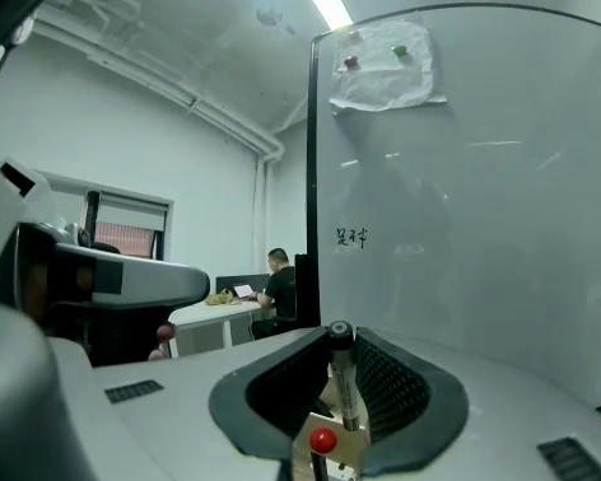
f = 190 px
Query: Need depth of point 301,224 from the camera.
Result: It's about 2.585 m away.
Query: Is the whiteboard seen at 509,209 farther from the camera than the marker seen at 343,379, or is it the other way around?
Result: The whiteboard is the farther one.
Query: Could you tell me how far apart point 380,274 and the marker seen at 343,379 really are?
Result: Roughly 0.177 m in a straight line.
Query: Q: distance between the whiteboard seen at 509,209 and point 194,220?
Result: Straight line: 2.455 m.
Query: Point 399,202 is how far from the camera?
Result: Around 0.241 m.
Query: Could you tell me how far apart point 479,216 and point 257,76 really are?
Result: That's roughly 3.023 m.
